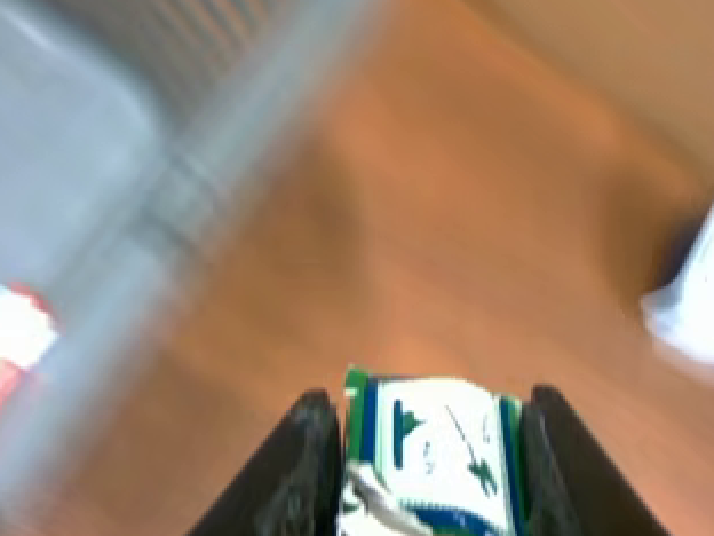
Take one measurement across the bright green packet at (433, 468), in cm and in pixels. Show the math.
Real size ≈ 1.9 cm
Endpoints: (348, 468), (520, 468)
Size in the image = 520 - 348 = 172 px
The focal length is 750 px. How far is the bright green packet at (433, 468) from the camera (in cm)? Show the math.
Distance from the camera = focal length · real size / size in the image = 750 · 1.9 / 172 = 8.3 cm
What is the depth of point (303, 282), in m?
0.52
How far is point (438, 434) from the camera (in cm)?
8.1
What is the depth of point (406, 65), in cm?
61.7
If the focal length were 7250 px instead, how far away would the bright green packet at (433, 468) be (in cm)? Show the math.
Distance from the camera = focal length · real size / size in the image = 7250 · 1.9 / 172 = 80.1 cm
